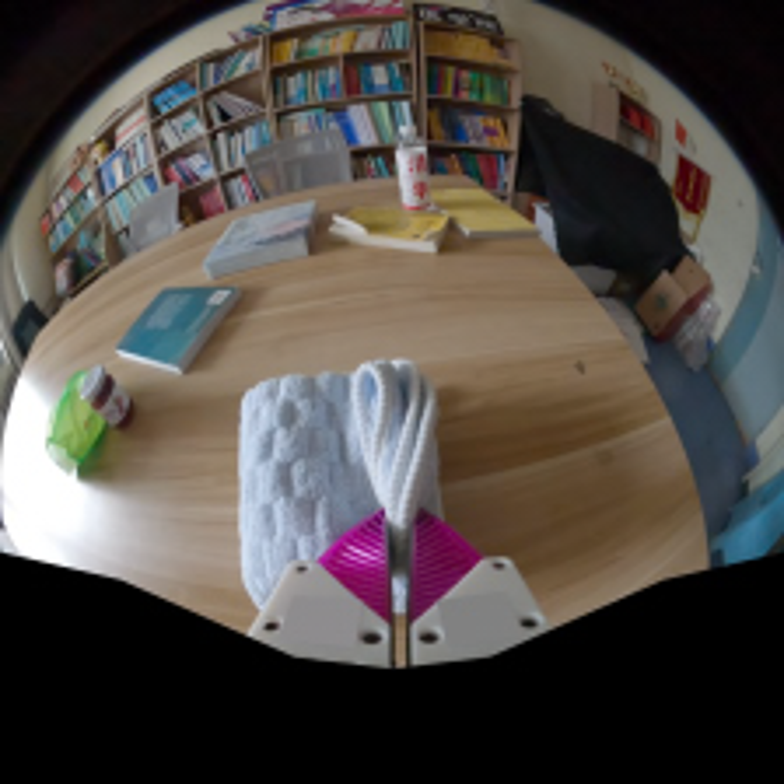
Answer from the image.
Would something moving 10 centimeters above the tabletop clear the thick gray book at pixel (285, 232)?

yes

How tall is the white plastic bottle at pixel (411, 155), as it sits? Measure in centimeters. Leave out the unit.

20.2

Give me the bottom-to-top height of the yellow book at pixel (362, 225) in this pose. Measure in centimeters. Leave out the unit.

4.1

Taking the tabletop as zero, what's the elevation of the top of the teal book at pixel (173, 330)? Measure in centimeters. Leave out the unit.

2.0

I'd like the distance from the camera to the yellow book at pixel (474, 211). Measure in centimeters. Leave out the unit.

55.5

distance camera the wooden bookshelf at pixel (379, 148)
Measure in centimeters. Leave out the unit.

136.3

